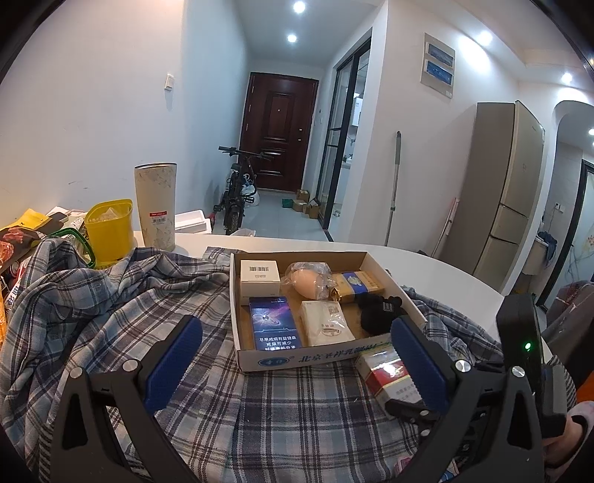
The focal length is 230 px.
<question>Which side of the image has the yellow container near x=108, y=222 in it, left or right?</question>
<answer>Left</answer>
<question>Would the tall cup survive a crop that discards the right half of the image?</question>
<answer>Yes</answer>
<question>Suppose a toy car drives from the tall cup straight to the photo's left side. Does it have to cross the middle of the photo?</question>
<answer>No</answer>
<question>Would the bicycle need a longer hook than the tall cup to pull it in to the camera?</question>
<answer>Yes</answer>
<question>For the bicycle and the tall cup to be equally far from the camera by moving only the tall cup, should the tall cup go away from the camera or toward the camera?</question>
<answer>Away from the camera</answer>
<question>If the yellow container near x=108, y=222 had to be moved to sit on the centre marker, should it go right or left?</question>
<answer>Right</answer>
